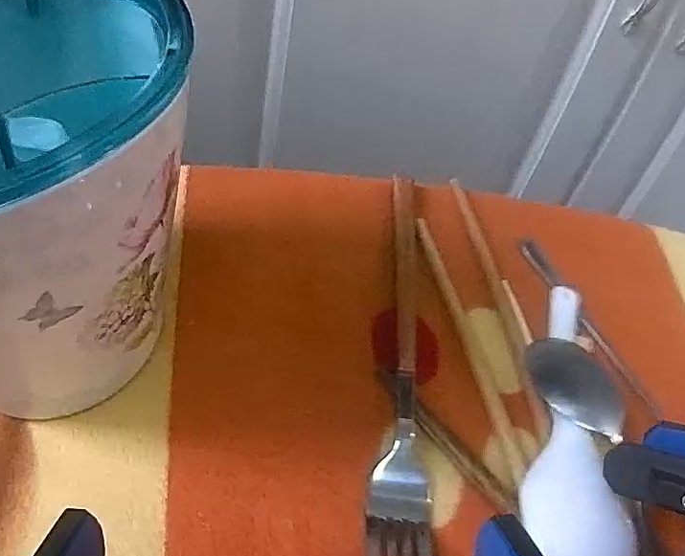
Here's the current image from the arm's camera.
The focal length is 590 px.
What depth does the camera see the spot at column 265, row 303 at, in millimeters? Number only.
237
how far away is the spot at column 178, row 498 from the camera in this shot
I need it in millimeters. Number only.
180
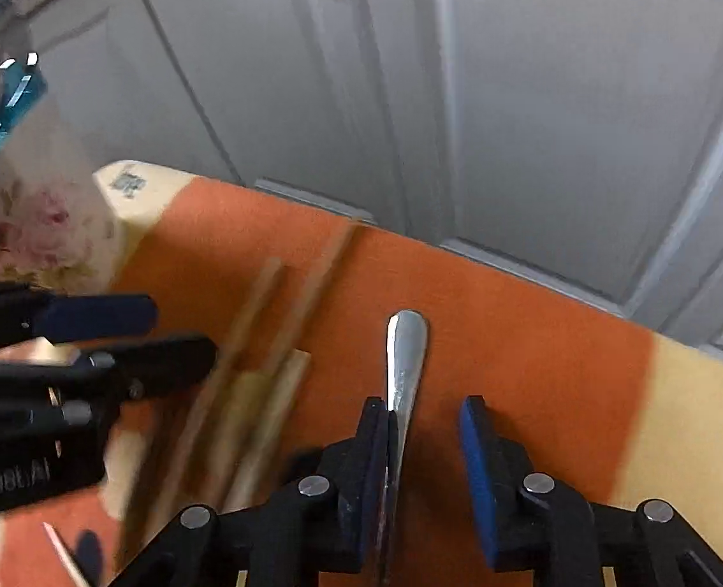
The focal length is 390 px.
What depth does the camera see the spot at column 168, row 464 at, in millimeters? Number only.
137
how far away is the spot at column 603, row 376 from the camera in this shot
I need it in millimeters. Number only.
115
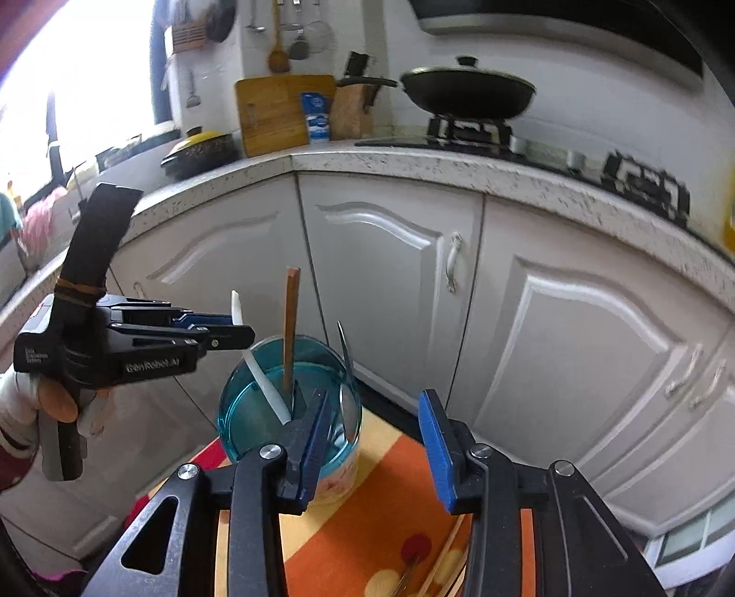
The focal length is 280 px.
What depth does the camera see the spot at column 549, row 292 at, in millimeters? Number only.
361
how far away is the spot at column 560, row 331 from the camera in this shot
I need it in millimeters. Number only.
376
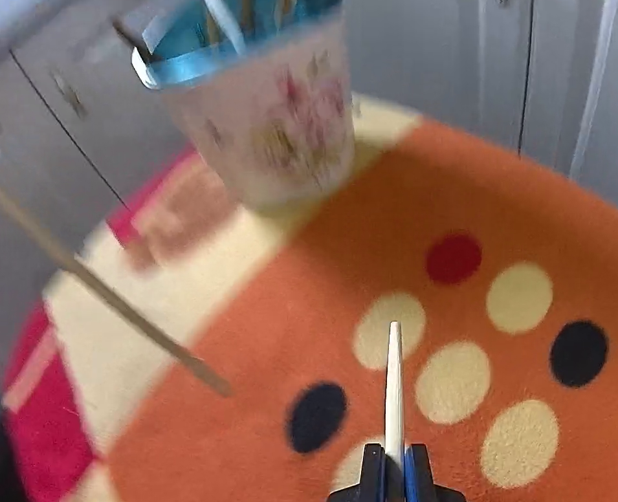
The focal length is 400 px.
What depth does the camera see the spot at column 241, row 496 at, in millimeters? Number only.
162
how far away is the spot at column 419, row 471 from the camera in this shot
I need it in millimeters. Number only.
91
